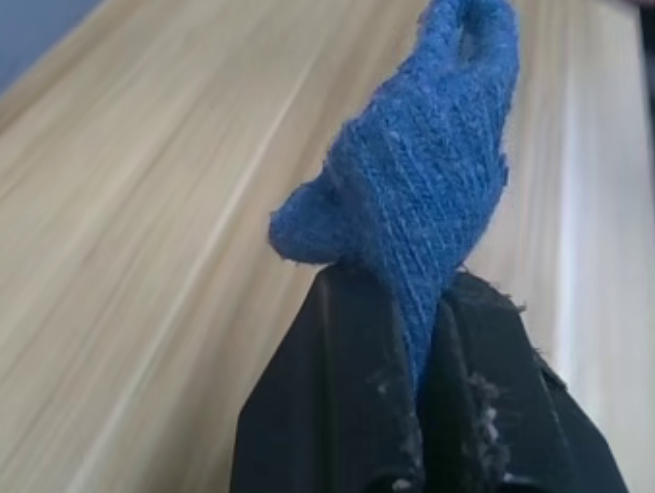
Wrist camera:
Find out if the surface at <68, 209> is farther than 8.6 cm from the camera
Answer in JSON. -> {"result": true}
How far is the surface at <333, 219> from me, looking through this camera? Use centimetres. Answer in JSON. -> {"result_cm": 8.6}
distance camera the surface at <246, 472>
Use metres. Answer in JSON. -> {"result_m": 0.062}
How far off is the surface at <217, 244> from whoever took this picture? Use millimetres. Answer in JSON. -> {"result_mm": 200}
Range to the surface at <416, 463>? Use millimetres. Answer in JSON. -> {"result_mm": 61}
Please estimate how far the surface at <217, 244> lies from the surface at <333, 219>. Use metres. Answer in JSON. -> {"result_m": 0.117}
